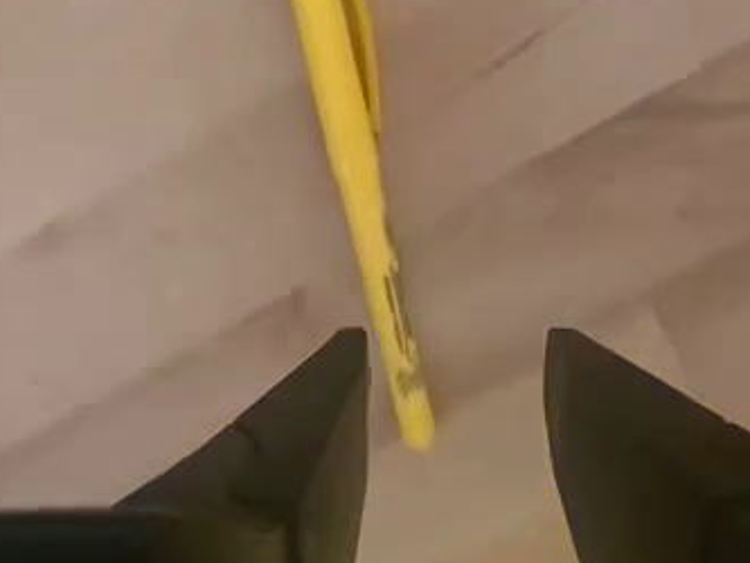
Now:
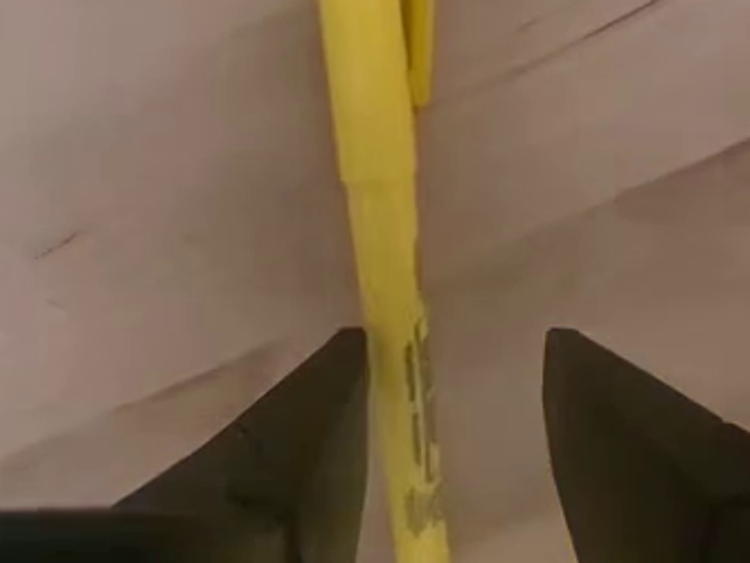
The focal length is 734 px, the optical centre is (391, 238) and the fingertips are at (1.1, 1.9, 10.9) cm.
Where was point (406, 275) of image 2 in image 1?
[380, 234]
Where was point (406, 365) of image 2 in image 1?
[386, 291]
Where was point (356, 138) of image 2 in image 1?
[341, 155]
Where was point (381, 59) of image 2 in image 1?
[350, 111]
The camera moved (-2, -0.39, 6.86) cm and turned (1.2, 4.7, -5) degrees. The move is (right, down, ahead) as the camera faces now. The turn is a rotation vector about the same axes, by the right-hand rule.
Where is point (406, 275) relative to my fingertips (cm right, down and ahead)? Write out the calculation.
Match in image 1: (380, 234)
Lens distortion: small
With the camera's turn undone = (380, 234) rotated by (-1.2, -4.7, 5) degrees = (319, 246)
Parallax in x = 319 - 406 = -87 px
Pixels from centre = 319 - 391 = -72 px
Depth = (focal length · move right - pixels from centre · move ahead) / parallax = (734 · (-2) - (-72) · 6.86) / (-87) = (-1468 - (-493.92)) / (-87) = -974.08 / (-87) = 11.2 cm
Right of the camera = (x - centre x) · depth / focal length = (406 - 391) · 11.2 / 734 = 0.2 cm
Down from the camera = (y - centre y) · depth / focal length = (275 - 238) · 11.2 / 734 = 0.6 cm
Offset = (right, down, depth) - fingertips = (0.2, 0.6, 11.2) - (1.1, 1.9, 10.9) = (-0.9, -1.3, 0.3) cm
Would the fingertips close on that exact spot? maybe
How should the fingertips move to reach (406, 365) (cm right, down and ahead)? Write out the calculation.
Match in image 1: (386, 291)
Lens distortion: small
With the camera's turn undone = (386, 291) rotated by (-1.2, -4.7, 5) degrees = (320, 303)
Parallax in x = 320 - 406 = -86 px
Pixels from centre = 320 - 391 = -71 px
Depth = (focal length · move right - pixels from centre · move ahead) / parallax = (734 · (-2) - (-71) · 6.86) / (-86) = (-1468 - (-487.06)) / (-86) = -980.94 / (-86) = 11.4 cm
Right of the camera = (x - centre x) · depth / focal length = (406 - 391) · 11.4 / 734 = 0.2 cm
Down from the camera = (y - centre y) · depth / focal length = (365 - 238) · 11.4 / 734 = 2.0 cm
Offset = (right, down, depth) - fingertips = (0.2, 2.0, 11.4) - (1.1, 1.9, 10.9) = (-0.9, 0.1, 0.5) cm
Would the fingertips close on that exact spot? yes
